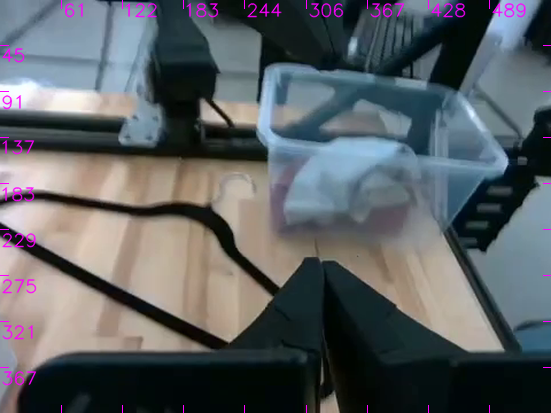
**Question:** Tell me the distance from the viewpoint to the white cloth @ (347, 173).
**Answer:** Roughly 377 mm.

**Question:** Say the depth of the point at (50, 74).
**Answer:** Roughly 2270 mm.

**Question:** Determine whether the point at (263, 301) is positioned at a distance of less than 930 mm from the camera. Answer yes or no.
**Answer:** Yes.

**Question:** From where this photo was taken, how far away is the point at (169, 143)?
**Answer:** Roughly 542 mm.

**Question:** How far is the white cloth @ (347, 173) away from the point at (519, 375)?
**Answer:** Roughly 349 mm.

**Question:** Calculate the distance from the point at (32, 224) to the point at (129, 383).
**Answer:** Roughly 478 mm.

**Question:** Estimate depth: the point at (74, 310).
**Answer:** Roughly 362 mm.

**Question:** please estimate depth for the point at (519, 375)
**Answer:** Roughly 35 mm.

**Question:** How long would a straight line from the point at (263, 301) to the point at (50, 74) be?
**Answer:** Roughly 2474 mm.

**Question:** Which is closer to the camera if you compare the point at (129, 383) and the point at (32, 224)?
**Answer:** The point at (129, 383).

